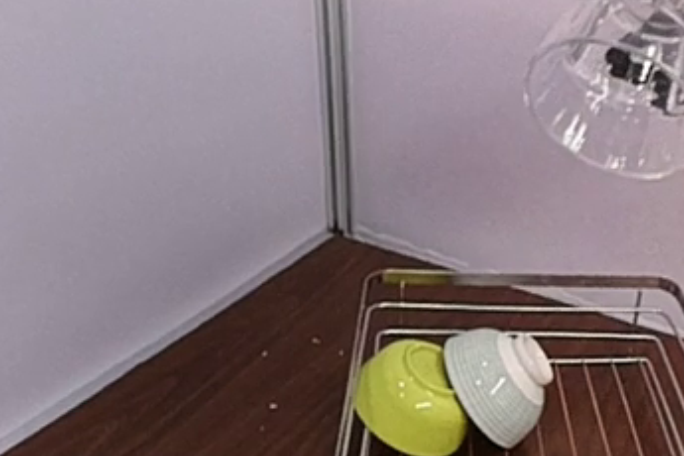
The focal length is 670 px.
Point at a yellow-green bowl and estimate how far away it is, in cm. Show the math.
Pixel: (409, 407)
Edges: (364, 420), (449, 388)
Span in the image = √((449 − 364)² + (420 − 388)²) = 91 px
Actual span ≈ 7.3 cm
Depth = focal length × actual span / span in the image = 670 × 7.3 / 91 = 53.7 cm
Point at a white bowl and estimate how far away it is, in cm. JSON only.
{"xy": [502, 371], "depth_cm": 51.0}
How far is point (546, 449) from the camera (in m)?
0.539
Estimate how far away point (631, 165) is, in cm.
24.7
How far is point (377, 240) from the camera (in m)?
0.967
